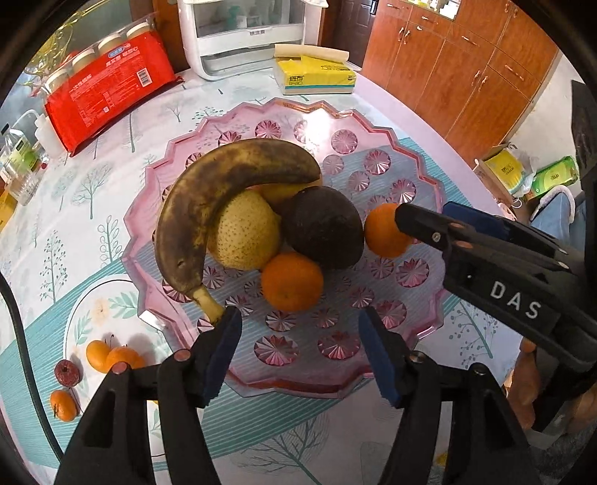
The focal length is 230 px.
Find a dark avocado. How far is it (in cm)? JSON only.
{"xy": [322, 226], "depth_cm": 15.5}
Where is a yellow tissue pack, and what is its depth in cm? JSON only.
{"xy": [308, 74], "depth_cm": 30.3}
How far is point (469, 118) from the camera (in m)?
1.03
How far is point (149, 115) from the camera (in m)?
0.31
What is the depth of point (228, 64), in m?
0.34
